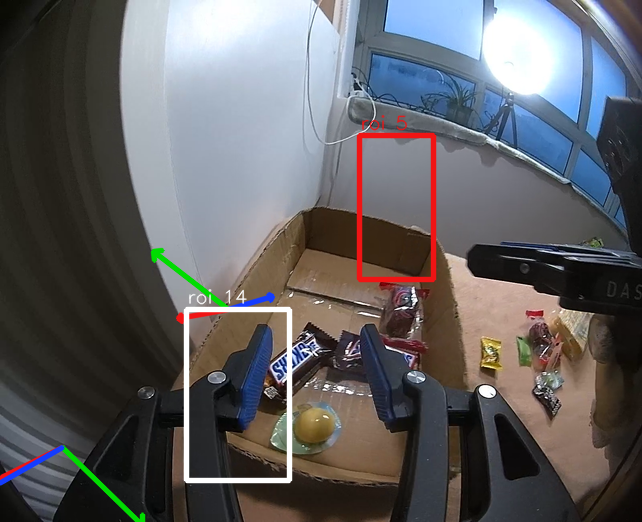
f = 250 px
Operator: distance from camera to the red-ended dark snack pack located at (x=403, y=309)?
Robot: Roughly 8.3 inches.
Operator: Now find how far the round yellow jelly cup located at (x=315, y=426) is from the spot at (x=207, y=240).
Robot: They're about 7.0 inches apart.
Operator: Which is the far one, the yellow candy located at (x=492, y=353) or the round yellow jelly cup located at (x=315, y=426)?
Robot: I think the yellow candy.
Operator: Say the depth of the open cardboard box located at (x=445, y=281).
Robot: Depth: 8.6 inches.
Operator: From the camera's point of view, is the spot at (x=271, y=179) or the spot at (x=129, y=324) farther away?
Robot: The spot at (x=271, y=179) is further.
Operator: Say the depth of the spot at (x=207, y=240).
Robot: Depth: 8.2 inches.
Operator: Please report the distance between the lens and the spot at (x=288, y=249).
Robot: About 10.4 inches from the camera.
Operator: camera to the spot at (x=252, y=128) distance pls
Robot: Roughly 9.0 inches from the viewpoint.
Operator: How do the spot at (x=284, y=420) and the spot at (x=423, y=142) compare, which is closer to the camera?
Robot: That's the spot at (x=284, y=420).
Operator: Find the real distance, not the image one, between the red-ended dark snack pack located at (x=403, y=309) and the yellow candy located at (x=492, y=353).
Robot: About 5.1 inches.
